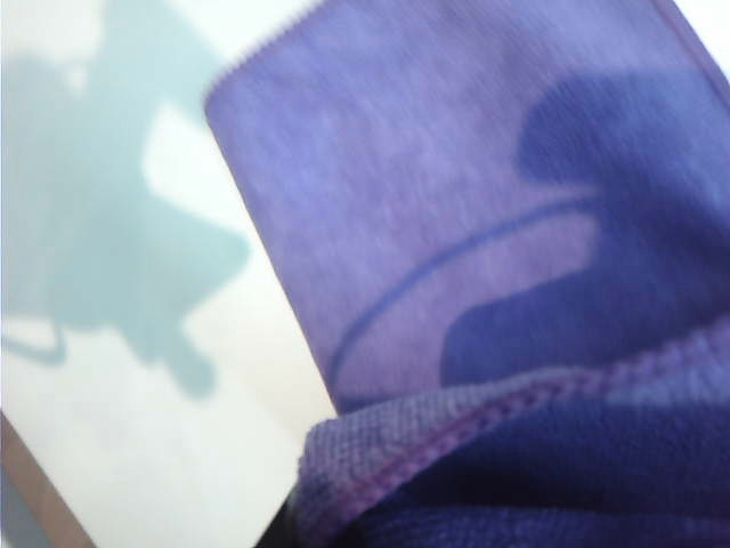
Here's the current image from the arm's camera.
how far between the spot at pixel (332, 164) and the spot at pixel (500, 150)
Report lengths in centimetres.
The distance from the spot at pixel (332, 164) to the spot at pixel (500, 150) is 6 cm.
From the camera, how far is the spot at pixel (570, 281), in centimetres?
The z-distance from the camera to the spot at pixel (570, 281) is 16 cm.
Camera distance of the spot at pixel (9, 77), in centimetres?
The camera is separated from the spot at pixel (9, 77) by 25 cm.
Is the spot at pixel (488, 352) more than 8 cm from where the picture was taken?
Yes.
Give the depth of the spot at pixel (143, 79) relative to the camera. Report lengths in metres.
Seen from the camera, the spot at pixel (143, 79) lies at a depth of 0.22 m.
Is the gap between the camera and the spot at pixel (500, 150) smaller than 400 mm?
Yes.
